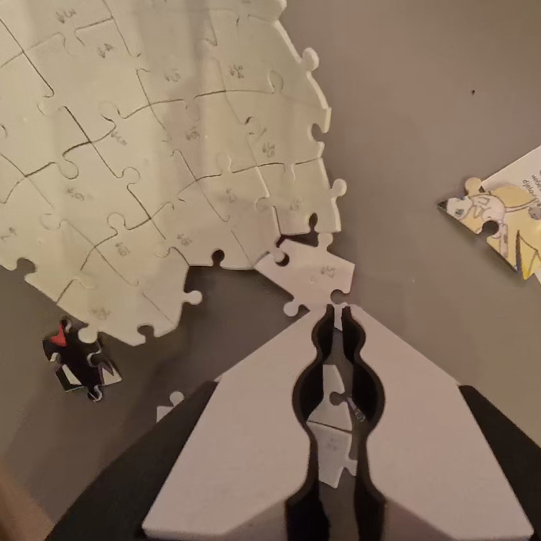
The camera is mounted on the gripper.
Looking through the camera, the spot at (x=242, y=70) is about 140 millimetres away.
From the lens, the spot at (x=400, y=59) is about 160 millimetres away.
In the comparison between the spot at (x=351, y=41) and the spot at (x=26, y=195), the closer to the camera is the spot at (x=26, y=195).
